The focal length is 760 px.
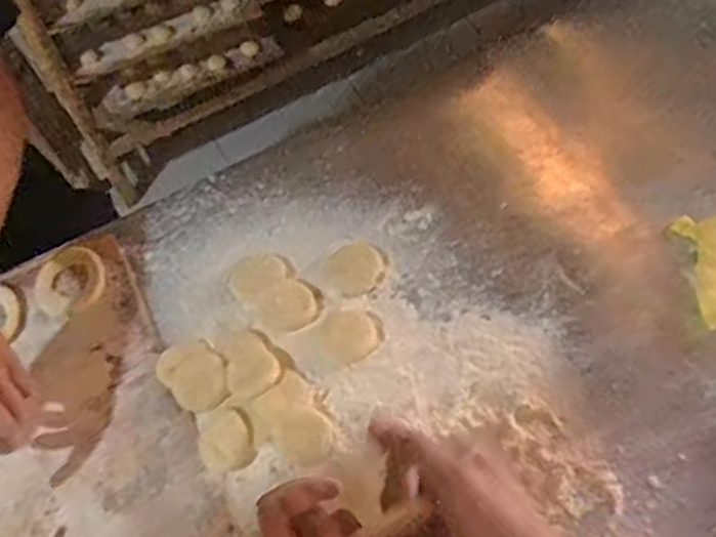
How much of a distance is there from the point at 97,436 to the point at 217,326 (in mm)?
143

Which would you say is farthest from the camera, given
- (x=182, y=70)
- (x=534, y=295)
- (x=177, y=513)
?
(x=182, y=70)

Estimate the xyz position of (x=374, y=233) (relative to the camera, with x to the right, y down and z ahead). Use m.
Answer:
(0.017, -0.036, 0.768)

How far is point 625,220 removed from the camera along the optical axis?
73.5cm

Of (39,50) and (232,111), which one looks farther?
(232,111)

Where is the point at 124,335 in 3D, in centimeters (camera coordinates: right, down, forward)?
(-22.2, 6.4, 72.4)

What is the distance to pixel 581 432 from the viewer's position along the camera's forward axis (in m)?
0.652

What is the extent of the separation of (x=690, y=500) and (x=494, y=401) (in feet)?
0.574

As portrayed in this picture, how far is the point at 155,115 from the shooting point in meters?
1.731

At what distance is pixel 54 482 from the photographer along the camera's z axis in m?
0.657

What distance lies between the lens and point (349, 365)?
2.250 feet

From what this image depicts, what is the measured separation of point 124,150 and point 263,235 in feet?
3.657

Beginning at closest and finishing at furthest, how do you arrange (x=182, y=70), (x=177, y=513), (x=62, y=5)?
(x=177, y=513) < (x=62, y=5) < (x=182, y=70)

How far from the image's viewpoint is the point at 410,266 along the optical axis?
2.441 ft

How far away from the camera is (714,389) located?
0.666m

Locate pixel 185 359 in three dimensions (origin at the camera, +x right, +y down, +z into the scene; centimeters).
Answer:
(-15.8, 8.3, 70.1)

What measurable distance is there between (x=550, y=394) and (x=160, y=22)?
4.106 ft

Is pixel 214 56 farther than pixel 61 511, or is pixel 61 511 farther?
pixel 214 56

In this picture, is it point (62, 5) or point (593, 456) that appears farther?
point (62, 5)

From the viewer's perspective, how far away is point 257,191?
2.620 ft

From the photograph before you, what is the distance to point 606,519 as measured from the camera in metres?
0.615

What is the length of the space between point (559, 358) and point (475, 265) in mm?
119

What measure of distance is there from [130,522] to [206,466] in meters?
0.075
